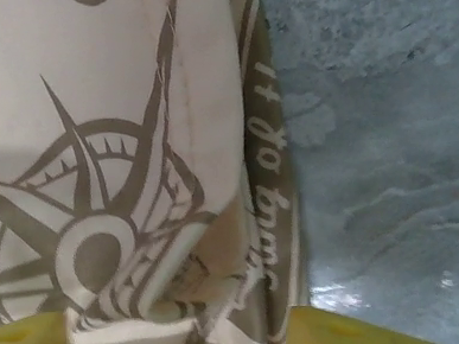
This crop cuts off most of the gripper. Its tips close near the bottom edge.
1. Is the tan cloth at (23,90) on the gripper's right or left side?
Left
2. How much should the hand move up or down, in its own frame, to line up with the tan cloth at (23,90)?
Up: 0.037 meters
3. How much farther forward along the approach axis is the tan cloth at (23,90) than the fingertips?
Roughly 0.045 meters
